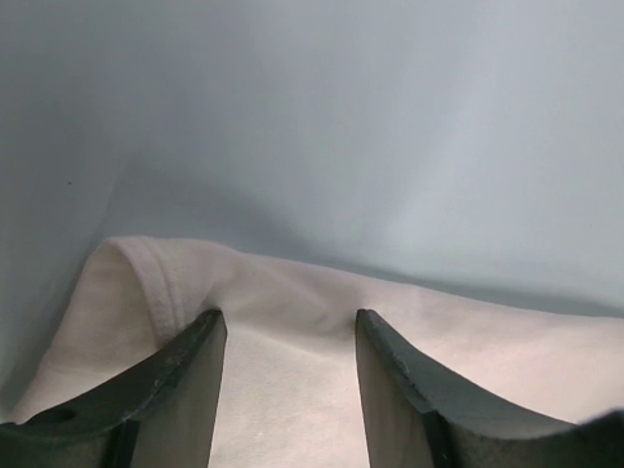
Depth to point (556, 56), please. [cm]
16.1cm

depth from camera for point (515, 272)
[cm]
18.4cm

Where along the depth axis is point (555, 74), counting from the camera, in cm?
16.3cm

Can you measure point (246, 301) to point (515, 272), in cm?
10.1cm

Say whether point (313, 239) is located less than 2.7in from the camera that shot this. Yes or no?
no

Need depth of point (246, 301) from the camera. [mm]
142mm

